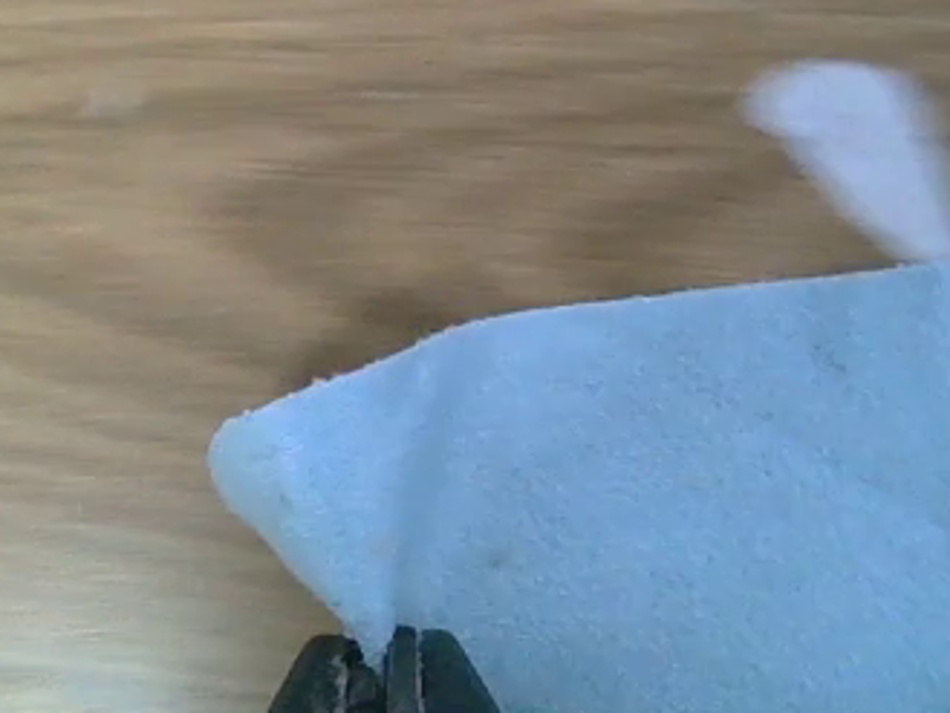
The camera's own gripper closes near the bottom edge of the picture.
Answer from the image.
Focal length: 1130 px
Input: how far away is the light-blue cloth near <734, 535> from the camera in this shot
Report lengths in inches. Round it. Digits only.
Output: 4
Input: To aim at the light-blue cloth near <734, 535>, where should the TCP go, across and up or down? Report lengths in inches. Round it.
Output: 1 right, 1 up
